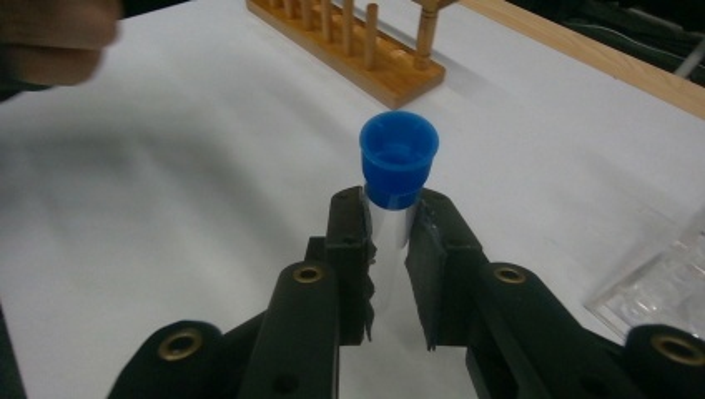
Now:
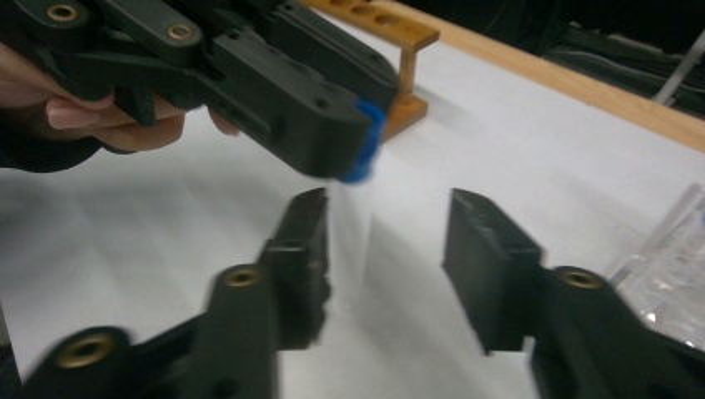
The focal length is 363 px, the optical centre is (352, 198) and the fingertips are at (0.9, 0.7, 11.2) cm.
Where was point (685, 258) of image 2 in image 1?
out of view
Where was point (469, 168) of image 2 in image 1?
[487, 141]
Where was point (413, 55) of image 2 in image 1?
[434, 14]
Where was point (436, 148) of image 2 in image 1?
[452, 118]
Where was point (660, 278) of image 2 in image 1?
[700, 266]
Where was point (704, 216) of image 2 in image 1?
out of view
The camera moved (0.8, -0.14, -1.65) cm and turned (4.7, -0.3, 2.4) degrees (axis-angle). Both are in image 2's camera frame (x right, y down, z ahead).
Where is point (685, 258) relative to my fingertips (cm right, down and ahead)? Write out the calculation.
Same point in image 1: out of view, so can't triangulate
Estimated depth ≈ 17.1 cm
Right of the camera ≈ 15.9 cm
Down from the camera ≈ 2.8 cm
Offset = (right, down, depth) − fingertips = (15.9, 2.8, 17.1) − (0.9, 0.7, 11.2) = (15.0, 2.1, 5.9) cm
Between the fingers? no
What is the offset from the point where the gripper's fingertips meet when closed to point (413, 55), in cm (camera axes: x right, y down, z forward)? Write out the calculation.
Same point in image 1: (434, 14)
Lens distortion: small
Without the rotation = (434, 14) rotated by (-4.7, 0.3, -2.4) degrees = (426, 47)
Disparity in x = 426 − 413 = 13 px
Pixels from centre = 426 − 352 = 74 px
Depth = (focal length × move right − pixels from centre × move ahead) ÷ disparity = (363 × 0.8 − 74 × (-1.65)) ÷ 13 = (290.4 − (-122.1)) ÷ 13 = 412.5 ÷ 13 = 31.7 cm
Right of the camera = (x − centre x) × depth ÷ focal length = (413 − 352) × 31.7 ÷ 363 = 5.3 cm
Down from the camera = (y − centre y) × depth ÷ focal length = (55 − 198) × 31.7 ÷ 363 = -12.5 cm
Offset = (right, down, depth) − fingertips = (5.3, -12.5, 31.7) − (0.9, 0.7, 11.2) = (4.4, -13.2, 20.5) cm
Between the fingers? no
